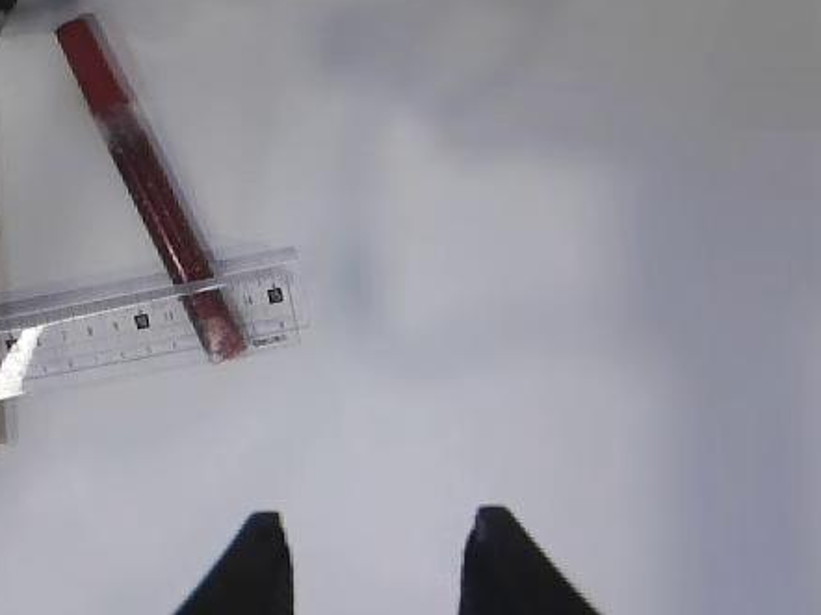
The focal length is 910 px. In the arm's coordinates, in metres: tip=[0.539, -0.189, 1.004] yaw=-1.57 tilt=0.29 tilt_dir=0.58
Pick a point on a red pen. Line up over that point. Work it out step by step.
Red pen: pixel (117, 114)
Going straight down, the gripper lands at: (451, 308)
Gap right in the image: about -0.119 m
Gap up in the image: about 0.068 m
Image right, in the arm's axes = (cos(yaw), sin(yaw)) = (cos(-1.57), sin(-1.57)) = (0.001, -1.000)
Image up, in the arm's axes = (-sin(yaw), cos(yaw)) = (1.000, 0.001)
Move = gap right * image right + gap up * image up = -0.119 * (0.001, -1.000) + 0.068 * (1.000, 0.001) = (0.068, 0.119) m
Target = tip + move = (0.539, -0.189) + (0.068, 0.119) = (0.607, -0.070) m
Distance to move = sqrt(0.068^2 + 0.119^2) = 0.137 m
Lined up before the move (within 0.02 m)? 0.137 >= 0.02, so no
